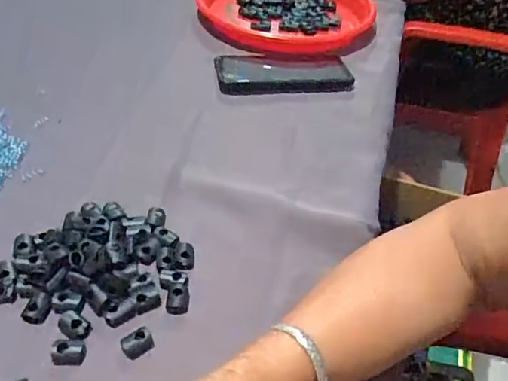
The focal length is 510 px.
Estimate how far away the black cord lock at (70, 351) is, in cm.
34.0
